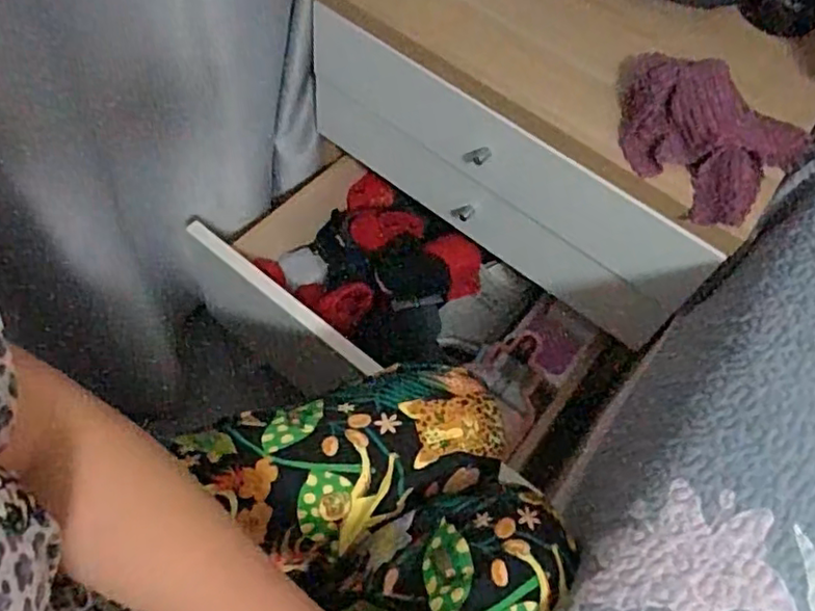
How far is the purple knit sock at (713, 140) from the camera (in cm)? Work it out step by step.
Endpoints: (623, 69), (760, 188)
Physical size ≈ 14.3 cm
Apparent size = √((760 − 623)² + (188 − 69)²) = 181 px
Focal length ≈ 660 px
Distance = focal length × physical size / apparent size = 660 × 14.3 / 181 = 52.1 cm
